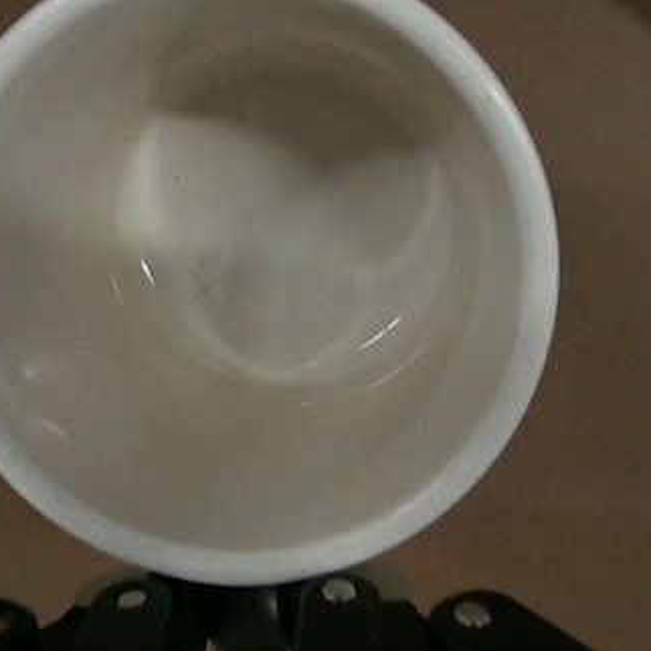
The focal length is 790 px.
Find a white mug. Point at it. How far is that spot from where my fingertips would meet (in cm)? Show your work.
Where the fingertips would meet: at (254, 528), depth ≈ 16.4 cm
White mug: at (235, 235), depth ≈ 19.9 cm
Ahead = object depth - fingertip depth = 19.9 - 16.4 = 3.5 cm
Right of the fingertips ≈ -0.7 cm
Down from the fingertips ≈ -6.2 cm
Distance = √(ahead² + right² + down²) = √(3.5² + (-0.7)² + (-6.2)²) = 7.2 cm
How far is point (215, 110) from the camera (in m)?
0.187
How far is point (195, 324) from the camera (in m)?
0.199
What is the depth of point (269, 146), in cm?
19.2
